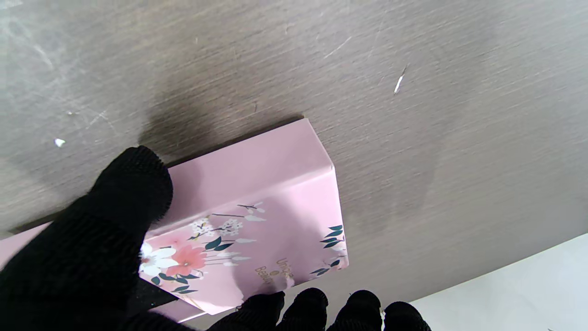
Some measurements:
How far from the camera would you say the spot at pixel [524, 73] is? 12.1 cm
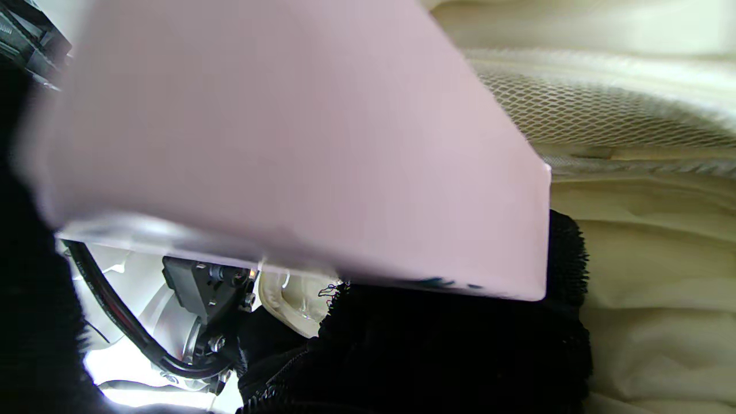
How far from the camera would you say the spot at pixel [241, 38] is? 5.0 cm
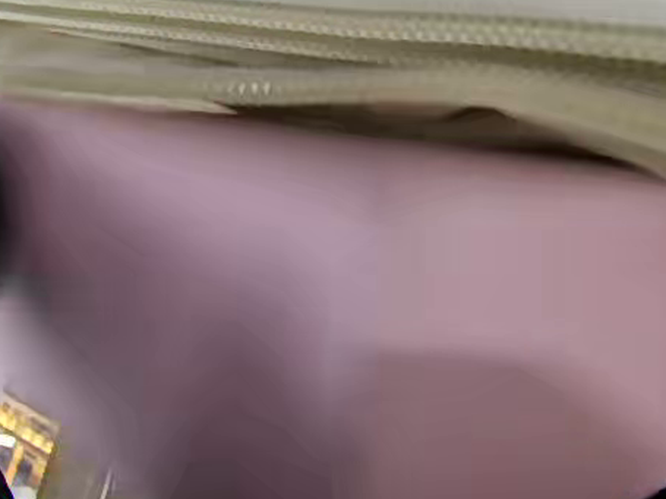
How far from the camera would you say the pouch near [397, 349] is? 6.6 cm
